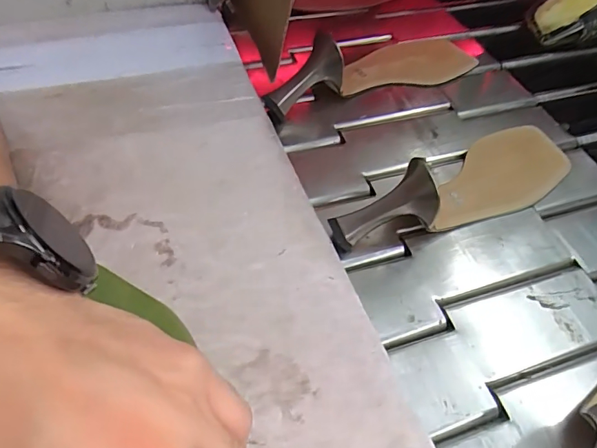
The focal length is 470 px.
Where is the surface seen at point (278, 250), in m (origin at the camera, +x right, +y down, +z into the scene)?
(-0.012, 0.017, 0.292)

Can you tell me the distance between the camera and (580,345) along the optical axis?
32.8cm

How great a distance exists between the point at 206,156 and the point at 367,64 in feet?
0.81

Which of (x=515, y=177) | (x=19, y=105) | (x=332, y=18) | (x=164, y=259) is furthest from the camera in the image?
(x=332, y=18)

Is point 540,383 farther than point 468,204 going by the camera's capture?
No

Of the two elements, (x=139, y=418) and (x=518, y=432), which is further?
(x=518, y=432)

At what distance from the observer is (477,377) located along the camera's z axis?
30.6 cm

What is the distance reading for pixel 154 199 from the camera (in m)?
0.31

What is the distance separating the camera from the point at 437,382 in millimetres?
298

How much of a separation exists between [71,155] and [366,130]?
25.5cm

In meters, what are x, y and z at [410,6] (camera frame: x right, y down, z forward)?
(0.139, -0.271, 0.583)

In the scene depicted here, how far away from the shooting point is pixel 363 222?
34.7 centimetres

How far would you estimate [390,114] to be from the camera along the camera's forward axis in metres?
0.46

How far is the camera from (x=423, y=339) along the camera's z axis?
1.052 feet

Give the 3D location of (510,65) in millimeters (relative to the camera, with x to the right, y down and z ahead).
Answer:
(239, -179, 529)

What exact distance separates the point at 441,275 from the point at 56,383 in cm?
27.9

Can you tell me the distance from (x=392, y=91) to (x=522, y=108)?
13.7 centimetres

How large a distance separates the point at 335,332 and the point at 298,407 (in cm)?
4.6

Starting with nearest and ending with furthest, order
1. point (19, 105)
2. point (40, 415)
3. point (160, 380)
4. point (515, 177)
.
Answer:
point (40, 415) < point (160, 380) < point (19, 105) < point (515, 177)

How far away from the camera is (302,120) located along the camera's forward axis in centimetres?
45.4

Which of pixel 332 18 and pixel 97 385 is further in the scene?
pixel 332 18

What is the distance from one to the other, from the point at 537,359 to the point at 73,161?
34.8 centimetres

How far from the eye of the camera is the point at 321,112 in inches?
17.86
